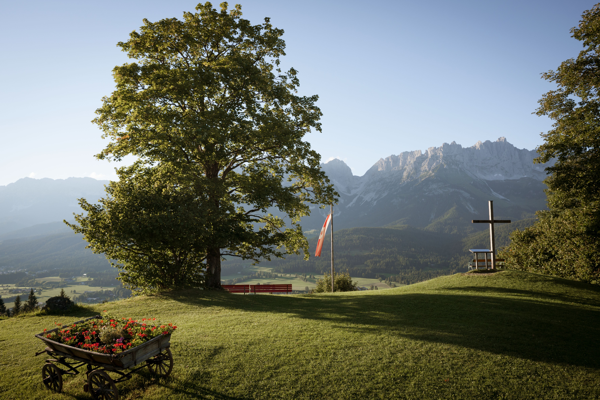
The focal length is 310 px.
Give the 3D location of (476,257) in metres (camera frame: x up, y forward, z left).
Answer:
(-4.49, 24.28, -13.66)

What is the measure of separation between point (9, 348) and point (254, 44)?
20291mm

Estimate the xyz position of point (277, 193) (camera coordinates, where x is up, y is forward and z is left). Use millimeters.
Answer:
(407, 20250, 1439)

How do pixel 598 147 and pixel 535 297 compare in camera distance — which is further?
pixel 598 147

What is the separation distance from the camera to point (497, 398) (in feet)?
22.2

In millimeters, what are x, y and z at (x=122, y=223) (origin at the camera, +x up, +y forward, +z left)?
(-1299, 16984, 9639)

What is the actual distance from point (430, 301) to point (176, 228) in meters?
13.7

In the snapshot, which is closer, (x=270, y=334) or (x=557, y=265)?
(x=270, y=334)

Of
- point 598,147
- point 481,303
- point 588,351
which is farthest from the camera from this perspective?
point 598,147

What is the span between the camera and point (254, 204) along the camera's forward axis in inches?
850

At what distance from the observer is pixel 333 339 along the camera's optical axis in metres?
10.1

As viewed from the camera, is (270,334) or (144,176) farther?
(144,176)

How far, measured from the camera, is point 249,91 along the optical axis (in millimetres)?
21594

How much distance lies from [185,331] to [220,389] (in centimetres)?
468

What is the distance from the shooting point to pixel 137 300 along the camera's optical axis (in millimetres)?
17391

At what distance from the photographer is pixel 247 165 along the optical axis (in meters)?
23.9

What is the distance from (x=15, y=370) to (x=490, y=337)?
44.8 feet

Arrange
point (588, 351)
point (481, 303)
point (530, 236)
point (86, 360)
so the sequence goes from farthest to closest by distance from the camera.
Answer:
point (530, 236)
point (481, 303)
point (588, 351)
point (86, 360)

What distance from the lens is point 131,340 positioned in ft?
22.2

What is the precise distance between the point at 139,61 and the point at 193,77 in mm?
4923

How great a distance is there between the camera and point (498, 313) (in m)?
13.0

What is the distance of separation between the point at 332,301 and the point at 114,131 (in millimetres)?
17090

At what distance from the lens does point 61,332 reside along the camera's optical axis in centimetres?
705
